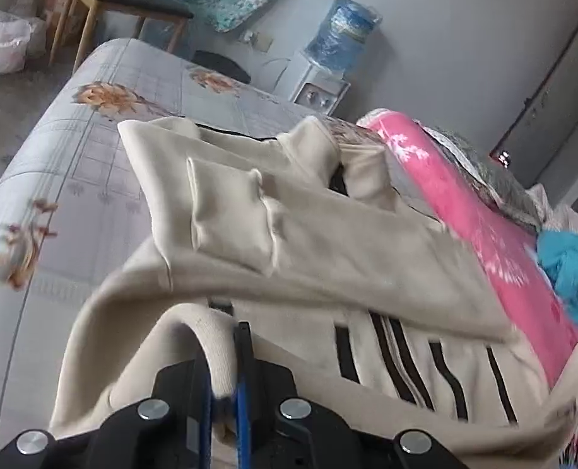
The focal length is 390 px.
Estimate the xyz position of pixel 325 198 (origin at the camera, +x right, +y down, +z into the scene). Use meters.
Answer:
(0.038, -0.037, 0.406)

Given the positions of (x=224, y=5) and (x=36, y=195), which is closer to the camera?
(x=36, y=195)

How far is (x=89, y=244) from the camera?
9.28 inches

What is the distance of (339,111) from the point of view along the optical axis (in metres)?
2.21

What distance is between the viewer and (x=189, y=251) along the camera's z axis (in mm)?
255

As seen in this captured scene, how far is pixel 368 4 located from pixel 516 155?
1590mm

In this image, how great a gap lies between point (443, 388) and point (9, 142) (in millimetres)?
1172

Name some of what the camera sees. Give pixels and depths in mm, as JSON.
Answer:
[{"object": "bed", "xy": [70, 154], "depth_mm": 290}]

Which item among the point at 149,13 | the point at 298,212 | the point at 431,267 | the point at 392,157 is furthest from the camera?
the point at 149,13

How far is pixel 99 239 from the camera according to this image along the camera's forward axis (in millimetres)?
245

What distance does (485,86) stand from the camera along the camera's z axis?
225.3cm

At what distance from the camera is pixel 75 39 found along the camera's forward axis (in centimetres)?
138.4

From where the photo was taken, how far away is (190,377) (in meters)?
0.09

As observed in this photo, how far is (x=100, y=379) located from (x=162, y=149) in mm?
227

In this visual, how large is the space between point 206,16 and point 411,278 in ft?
5.93

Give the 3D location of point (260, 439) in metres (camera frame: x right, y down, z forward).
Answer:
(-0.005, 0.043, 0.073)

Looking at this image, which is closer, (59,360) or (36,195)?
(59,360)

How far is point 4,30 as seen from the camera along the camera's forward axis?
39.71 inches
